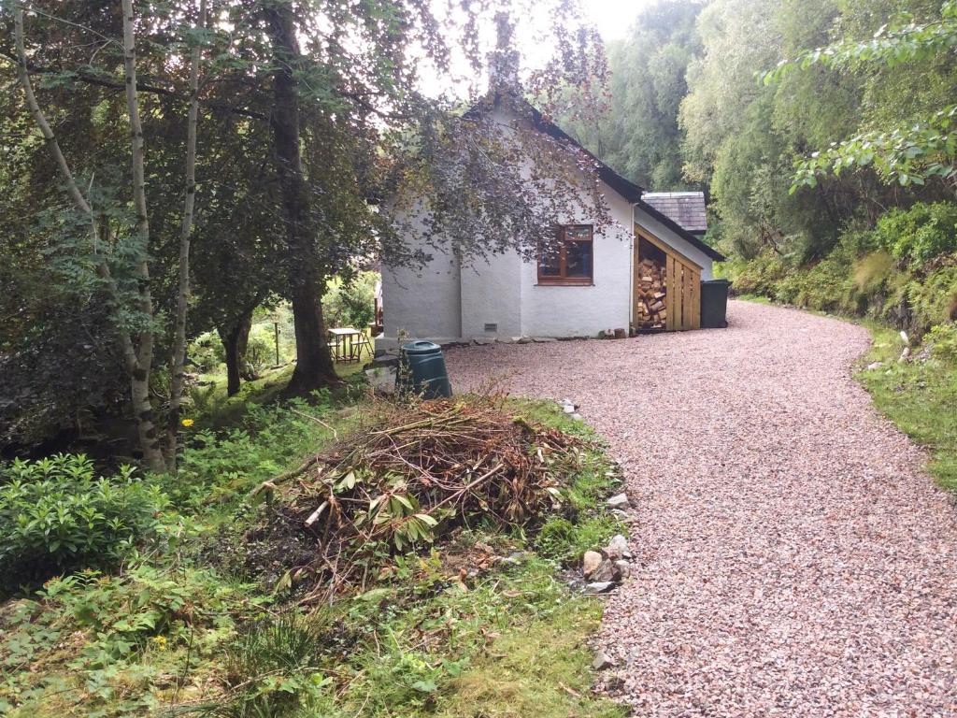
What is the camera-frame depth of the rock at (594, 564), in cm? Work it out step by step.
Edge pixels: (588, 550), (588, 579)
Actual size across the view ~ 19.8 cm
Size in pixels = 579 - 550 = 29 px
Focal length ~ 660 px
Depth = focal length * actual size / size in pixels = 660 * 19.8 / 29 = 450.6 cm
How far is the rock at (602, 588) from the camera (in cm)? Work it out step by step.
Edge pixels: (585, 589), (615, 587)
Actual size across the view ~ 19.3 cm
Size in pixels = sqrt((615 - 585)**2 + (589 - 587)**2) = 30 px
Depth = focal length * actual size / size in pixels = 660 * 19.3 / 30 = 424.6 cm
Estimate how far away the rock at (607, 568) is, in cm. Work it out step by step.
Edge pixels: (589, 576), (622, 576)
Actual size across the view ~ 21.7 cm
Size in pixels = 622 - 589 = 33 px
Depth = focal length * actual size / size in pixels = 660 * 21.7 / 33 = 434.0 cm
